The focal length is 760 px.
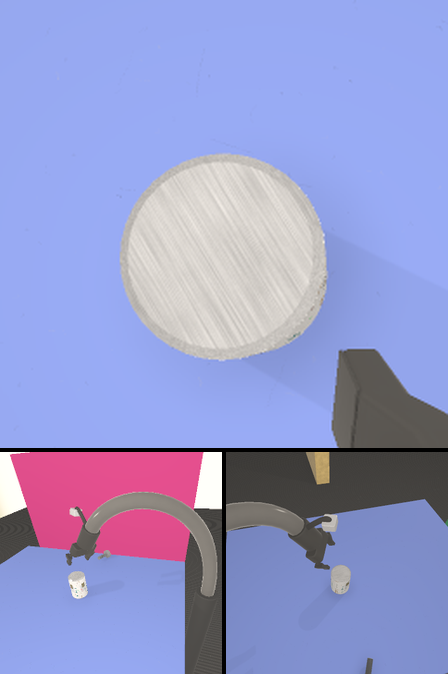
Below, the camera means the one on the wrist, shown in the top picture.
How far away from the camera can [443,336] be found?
1.179 ft

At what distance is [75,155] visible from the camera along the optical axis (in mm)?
397

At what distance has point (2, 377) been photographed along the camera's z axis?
1.265ft

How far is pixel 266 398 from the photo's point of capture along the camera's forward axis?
366 mm

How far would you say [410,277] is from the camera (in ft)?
1.198

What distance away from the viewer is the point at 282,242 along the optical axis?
265 millimetres

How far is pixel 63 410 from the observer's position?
379mm

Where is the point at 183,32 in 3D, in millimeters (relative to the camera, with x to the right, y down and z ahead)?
(-22, -99, 399)

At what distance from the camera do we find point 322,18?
1.278 feet

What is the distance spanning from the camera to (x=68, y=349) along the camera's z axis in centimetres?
38.3

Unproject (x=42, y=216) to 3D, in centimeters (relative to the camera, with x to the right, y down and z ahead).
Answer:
(-9.5, -0.4, 39.5)
